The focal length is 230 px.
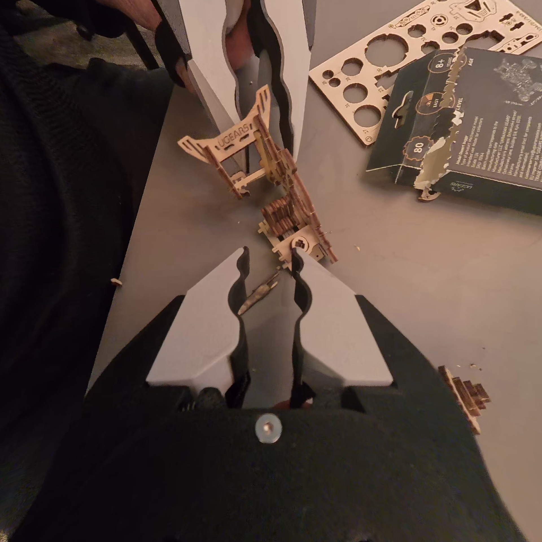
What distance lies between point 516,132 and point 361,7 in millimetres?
183

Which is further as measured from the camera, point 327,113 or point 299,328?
point 327,113

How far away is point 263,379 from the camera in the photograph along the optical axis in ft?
0.530

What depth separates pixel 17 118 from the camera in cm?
13.3

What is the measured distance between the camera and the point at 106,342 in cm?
18.1

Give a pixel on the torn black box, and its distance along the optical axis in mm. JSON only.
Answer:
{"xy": [469, 140], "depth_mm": 146}

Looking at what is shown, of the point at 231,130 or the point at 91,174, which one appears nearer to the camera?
the point at 231,130

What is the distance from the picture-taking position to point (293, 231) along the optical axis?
6.62 inches

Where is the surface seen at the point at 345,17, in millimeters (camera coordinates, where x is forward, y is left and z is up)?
(210, -69, 233)

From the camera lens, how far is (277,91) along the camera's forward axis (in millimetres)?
152

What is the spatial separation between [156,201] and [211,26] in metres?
0.125

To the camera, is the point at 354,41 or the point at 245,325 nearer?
the point at 245,325

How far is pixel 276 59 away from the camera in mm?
145

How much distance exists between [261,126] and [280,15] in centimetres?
7.0

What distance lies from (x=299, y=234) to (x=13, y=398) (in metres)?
0.220

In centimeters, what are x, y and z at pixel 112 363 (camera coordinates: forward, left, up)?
(6.7, 4.7, -2.7)

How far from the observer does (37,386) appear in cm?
15.9

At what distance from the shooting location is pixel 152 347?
71mm
